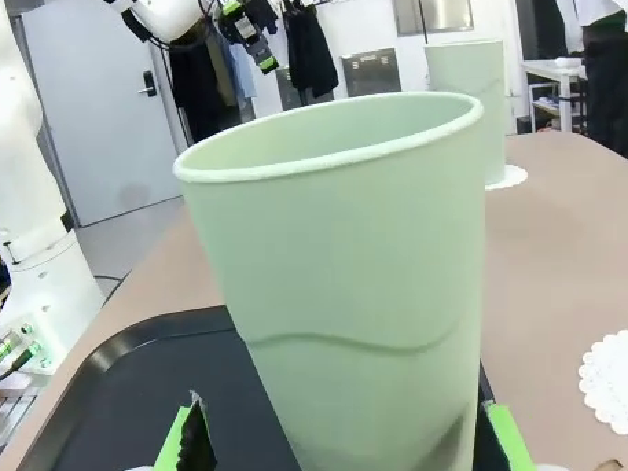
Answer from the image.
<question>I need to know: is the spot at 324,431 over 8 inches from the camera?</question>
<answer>Nope.</answer>
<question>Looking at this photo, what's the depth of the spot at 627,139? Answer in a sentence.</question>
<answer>The spot at 627,139 has a depth from the camera of 68.9 inches.</answer>
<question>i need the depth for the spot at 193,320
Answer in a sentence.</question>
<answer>From the lens, the spot at 193,320 is about 14.1 inches away.</answer>
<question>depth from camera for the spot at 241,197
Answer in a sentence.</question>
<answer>In this image, the depth of the spot at 241,197 is roughly 4.2 inches.</answer>
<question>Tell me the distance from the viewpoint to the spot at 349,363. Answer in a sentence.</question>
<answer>The estimated depth of the spot at 349,363 from the camera is 4.8 inches.</answer>
